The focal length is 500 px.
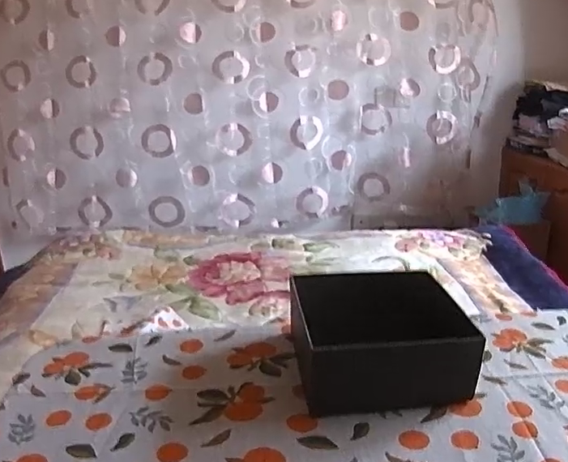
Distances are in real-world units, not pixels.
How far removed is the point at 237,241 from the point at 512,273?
0.80 metres

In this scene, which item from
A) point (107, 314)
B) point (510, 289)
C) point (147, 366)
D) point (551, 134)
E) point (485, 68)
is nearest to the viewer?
point (147, 366)

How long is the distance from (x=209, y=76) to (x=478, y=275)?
1394mm

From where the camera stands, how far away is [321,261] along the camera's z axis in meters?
1.34

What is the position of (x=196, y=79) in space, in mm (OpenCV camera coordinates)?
(-371, -667, 2069)

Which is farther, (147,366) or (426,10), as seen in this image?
(426,10)

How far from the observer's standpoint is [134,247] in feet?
4.68

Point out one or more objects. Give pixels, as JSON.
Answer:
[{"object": "open black box", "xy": [386, 339]}]

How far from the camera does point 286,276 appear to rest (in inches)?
49.31

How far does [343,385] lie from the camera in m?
0.32

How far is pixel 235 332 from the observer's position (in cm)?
44.8

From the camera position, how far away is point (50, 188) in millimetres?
2114

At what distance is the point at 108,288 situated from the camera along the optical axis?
1.17m

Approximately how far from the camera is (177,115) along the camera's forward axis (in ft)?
6.91

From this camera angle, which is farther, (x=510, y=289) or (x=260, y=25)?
(x=260, y=25)

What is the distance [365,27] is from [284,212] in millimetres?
927

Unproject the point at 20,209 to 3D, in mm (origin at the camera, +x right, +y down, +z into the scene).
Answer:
(-1222, -157, 2114)

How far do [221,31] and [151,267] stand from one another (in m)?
1.20
